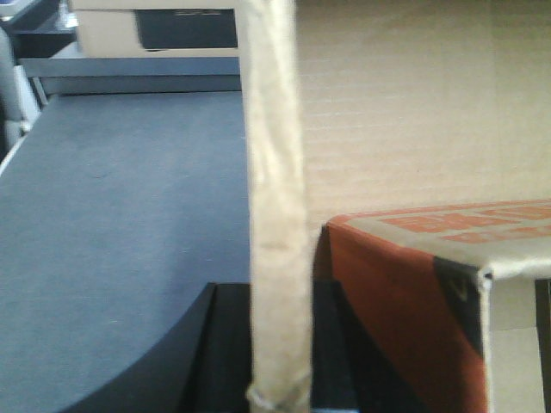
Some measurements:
Distance of the spot at x=225, y=375 relative to the spot at x=72, y=325?
A: 1262 mm
B: 488 mm
C: 785 mm

B

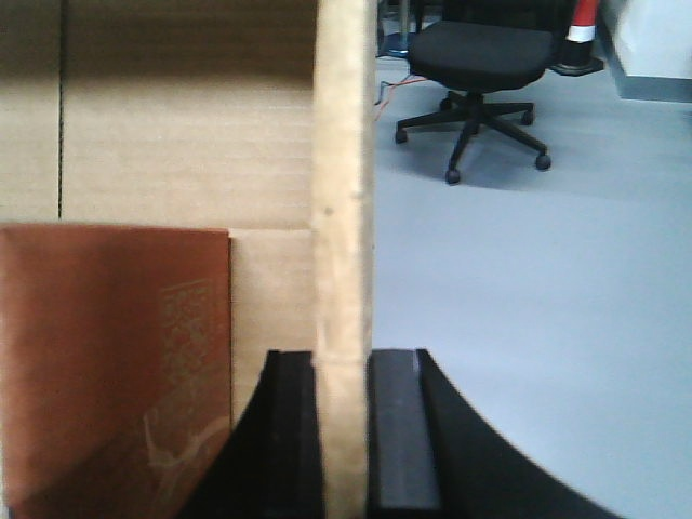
Distance of the spot at x=369, y=237 relative to the spot at x=319, y=138?
A: 33 mm
B: 19 mm

B

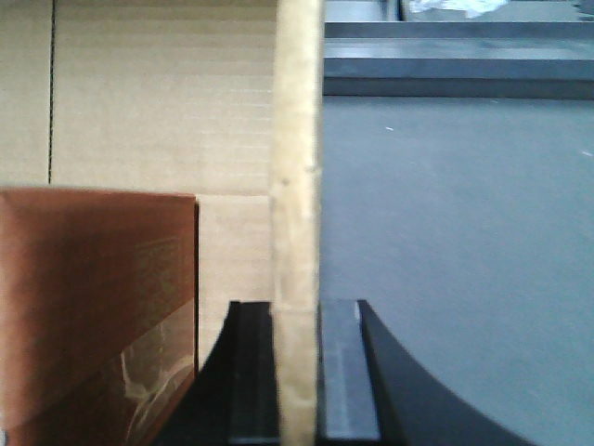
Distance of the spot at x=228, y=150 relative to the spot at x=13, y=163?
A: 133 mm
B: 62 mm

A

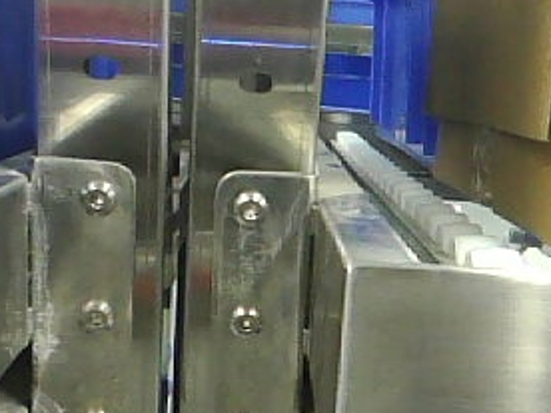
Distance of the spot at x=278, y=282 relative to the spot at x=16, y=254?
A: 50 mm
B: 101 mm
C: 25 mm

B

